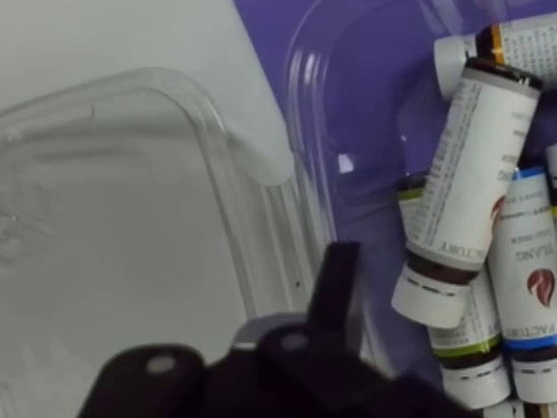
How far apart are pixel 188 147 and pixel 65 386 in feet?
0.355

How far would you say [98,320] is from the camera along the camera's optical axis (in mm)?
308

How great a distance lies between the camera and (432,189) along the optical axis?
21.1 centimetres

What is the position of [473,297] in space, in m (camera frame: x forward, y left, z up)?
(0.229, -0.061, -0.028)

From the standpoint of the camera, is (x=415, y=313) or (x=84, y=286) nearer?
(x=415, y=313)

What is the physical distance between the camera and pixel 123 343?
0.306 meters

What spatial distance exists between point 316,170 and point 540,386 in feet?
0.347

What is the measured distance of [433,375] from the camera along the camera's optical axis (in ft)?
0.820

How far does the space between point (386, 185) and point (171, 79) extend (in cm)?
9.0

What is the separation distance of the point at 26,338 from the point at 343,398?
246 mm

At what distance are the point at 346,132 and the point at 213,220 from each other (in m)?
0.061

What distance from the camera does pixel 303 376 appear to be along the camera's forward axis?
0.356 ft

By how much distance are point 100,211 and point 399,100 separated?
124mm

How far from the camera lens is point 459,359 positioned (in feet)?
0.772

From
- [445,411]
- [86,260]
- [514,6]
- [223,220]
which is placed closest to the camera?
[445,411]

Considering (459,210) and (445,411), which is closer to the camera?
(445,411)

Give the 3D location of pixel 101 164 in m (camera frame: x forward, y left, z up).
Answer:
(0.300, 0.065, 0.017)

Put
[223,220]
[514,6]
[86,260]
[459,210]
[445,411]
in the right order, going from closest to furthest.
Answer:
1. [445,411]
2. [459,210]
3. [514,6]
4. [223,220]
5. [86,260]

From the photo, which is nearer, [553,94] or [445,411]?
[445,411]

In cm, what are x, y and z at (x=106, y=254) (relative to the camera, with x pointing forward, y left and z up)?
(30.3, 6.4, -1.7)

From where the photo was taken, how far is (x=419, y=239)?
0.212 m

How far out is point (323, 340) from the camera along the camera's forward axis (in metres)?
0.118

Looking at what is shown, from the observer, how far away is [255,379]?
0.116 meters
